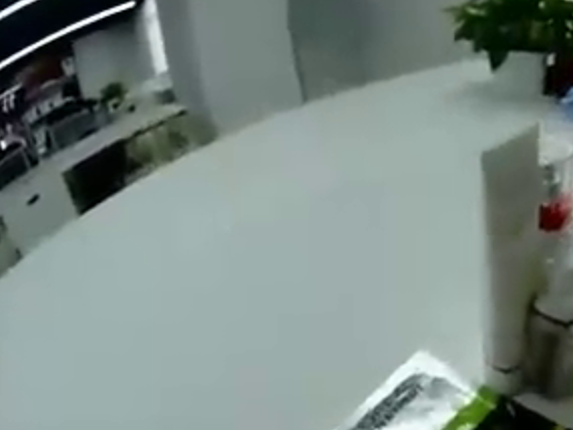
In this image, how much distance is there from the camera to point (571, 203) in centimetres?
22.3

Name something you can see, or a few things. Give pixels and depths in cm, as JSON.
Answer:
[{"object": "white oval desk", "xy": [230, 280], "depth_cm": 50.4}]

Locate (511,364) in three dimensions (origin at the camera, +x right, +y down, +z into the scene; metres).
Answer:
(0.144, 0.095, 0.235)

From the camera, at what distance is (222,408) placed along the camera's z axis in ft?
1.082

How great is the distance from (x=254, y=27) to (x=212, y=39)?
1.035 ft

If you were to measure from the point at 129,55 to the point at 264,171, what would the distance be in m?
4.863

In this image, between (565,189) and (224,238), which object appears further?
(224,238)

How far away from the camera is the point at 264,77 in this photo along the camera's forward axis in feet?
9.465

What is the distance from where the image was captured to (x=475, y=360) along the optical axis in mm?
289

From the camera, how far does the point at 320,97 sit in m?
3.482

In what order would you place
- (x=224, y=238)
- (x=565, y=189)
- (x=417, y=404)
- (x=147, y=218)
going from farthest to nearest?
(x=147, y=218)
(x=224, y=238)
(x=417, y=404)
(x=565, y=189)

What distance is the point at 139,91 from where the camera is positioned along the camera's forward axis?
4645 mm

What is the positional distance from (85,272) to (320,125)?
62.2cm

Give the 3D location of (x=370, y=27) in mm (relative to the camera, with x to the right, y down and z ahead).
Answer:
(505, -1401, 2904)

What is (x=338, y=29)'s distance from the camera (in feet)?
10.123

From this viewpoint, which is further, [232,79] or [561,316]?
[232,79]

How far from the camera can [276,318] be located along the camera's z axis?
0.413m

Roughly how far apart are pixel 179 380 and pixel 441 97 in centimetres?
96.8
